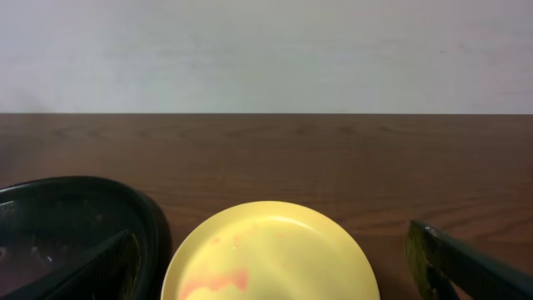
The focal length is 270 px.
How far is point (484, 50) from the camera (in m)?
0.52
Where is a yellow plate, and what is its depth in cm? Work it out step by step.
Location: (271, 253)
Edge pixels: (176, 250), (361, 250)
Apparent size = 361 - 176 = 185 px
Actual size ~ 18.4 cm
Depth = focal length * actual size / apparent size = 270 * 18.4 / 185 = 26.9 cm
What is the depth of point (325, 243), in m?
0.29
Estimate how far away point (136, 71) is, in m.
0.60
